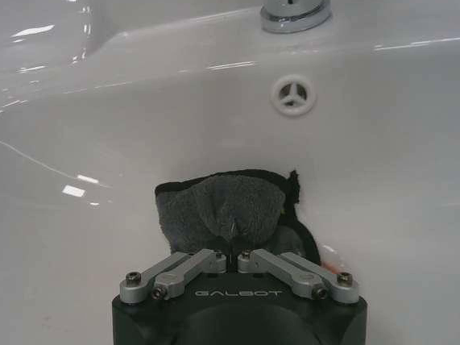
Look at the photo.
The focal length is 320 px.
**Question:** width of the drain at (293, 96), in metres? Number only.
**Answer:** 0.030

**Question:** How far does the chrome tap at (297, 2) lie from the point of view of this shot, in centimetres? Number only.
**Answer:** 22.2

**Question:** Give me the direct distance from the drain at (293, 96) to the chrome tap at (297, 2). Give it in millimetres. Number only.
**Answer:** 70

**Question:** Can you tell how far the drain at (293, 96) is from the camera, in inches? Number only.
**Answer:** 8.4

